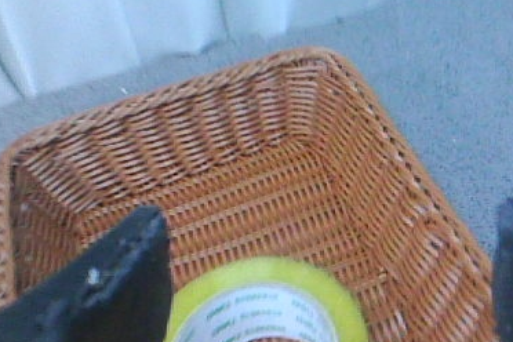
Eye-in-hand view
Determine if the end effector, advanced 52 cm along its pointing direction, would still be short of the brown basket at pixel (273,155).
No.

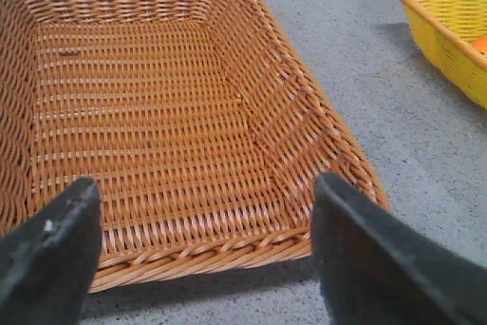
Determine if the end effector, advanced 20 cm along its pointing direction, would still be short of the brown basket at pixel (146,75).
Yes.

